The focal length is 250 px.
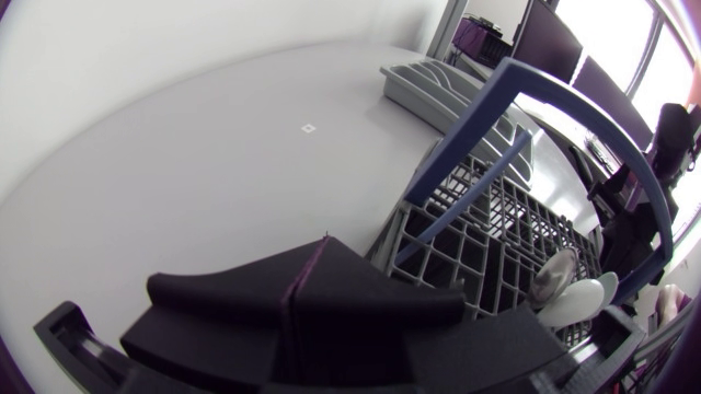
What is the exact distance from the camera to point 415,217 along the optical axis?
5.18 inches

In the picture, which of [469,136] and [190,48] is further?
[190,48]

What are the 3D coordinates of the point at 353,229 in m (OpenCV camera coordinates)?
(0.013, 0.052, 0.252)

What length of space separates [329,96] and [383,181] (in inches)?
7.90

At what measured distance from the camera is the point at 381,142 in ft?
1.192

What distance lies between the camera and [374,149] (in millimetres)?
348

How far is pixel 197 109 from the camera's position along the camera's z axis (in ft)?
1.066

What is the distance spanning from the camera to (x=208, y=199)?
0.765 feet

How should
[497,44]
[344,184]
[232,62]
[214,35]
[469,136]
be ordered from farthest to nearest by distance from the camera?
[497,44] > [232,62] > [214,35] > [344,184] > [469,136]

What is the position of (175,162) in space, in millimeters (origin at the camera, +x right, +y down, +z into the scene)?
(-198, -19, 252)

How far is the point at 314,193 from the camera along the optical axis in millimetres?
272

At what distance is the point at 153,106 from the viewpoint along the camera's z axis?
1.020ft

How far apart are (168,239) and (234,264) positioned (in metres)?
0.074

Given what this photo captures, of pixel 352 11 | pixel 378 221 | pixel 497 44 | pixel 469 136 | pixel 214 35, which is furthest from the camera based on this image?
pixel 497 44

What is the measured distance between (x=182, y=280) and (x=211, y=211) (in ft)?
0.689

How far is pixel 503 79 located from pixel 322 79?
43.7 cm

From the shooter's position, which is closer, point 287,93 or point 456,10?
point 287,93

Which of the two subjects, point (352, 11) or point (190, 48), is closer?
point (190, 48)

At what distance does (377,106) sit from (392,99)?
0.049 metres

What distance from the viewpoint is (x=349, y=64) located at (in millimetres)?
560

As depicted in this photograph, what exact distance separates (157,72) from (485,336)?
0.512m

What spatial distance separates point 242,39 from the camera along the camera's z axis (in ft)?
1.461

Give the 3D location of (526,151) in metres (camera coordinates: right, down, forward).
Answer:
(0.441, -0.064, 0.468)
